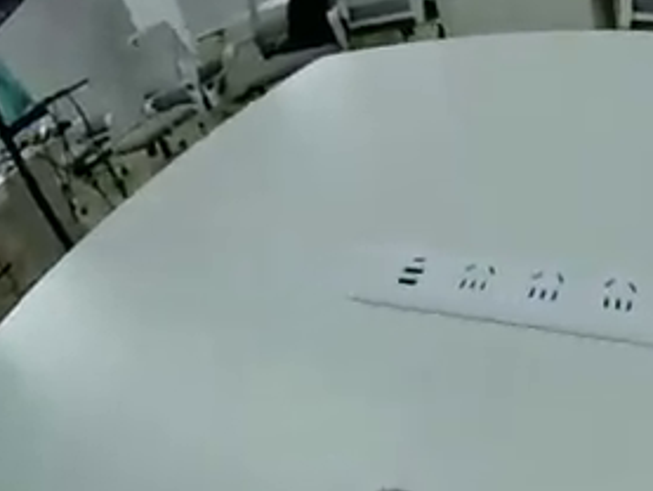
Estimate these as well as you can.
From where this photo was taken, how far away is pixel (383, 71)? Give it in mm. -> 728 mm
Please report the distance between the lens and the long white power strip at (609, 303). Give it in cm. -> 23.2 cm
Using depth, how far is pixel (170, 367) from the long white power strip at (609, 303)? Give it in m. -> 0.277 m
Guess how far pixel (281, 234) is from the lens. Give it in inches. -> 16.2 in
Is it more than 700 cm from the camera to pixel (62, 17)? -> no
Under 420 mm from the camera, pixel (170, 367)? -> yes
